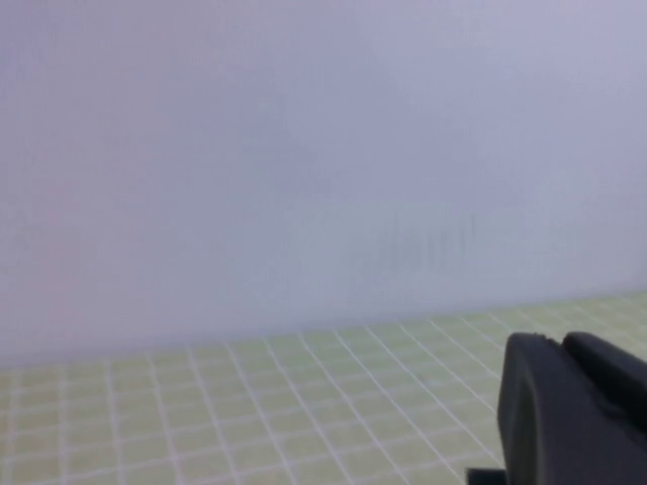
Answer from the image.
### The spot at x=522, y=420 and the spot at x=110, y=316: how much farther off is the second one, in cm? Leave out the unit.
61.8

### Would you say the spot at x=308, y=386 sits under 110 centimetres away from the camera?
Yes.

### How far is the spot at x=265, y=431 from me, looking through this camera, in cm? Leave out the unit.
58.9

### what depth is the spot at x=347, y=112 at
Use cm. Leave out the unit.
71.1

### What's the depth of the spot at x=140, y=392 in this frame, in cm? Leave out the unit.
64.8

